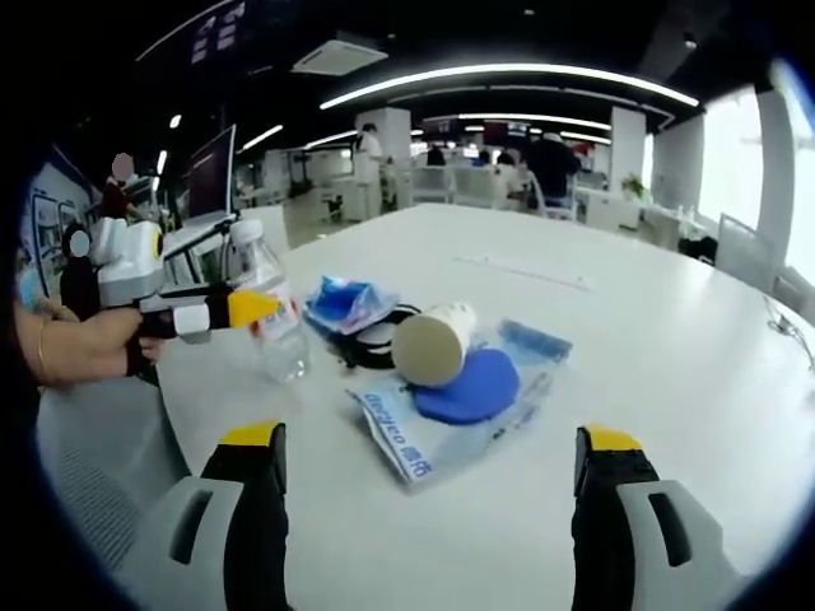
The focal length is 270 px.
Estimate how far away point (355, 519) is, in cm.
14.7
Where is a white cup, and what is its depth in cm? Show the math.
Pixel: (431, 343)
Edge pixels: (397, 329), (467, 352)
Span in pixels = √((467 − 397)² + (352 − 329)²) = 74 px
True span ≈ 6.4 cm
Depth = focal length × true span / span in pixels = 270 × 6.4 / 74 = 23.4 cm
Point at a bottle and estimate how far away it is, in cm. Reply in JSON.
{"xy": [278, 334], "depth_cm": 23.6}
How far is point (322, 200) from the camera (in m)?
4.690
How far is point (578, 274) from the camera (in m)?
0.481
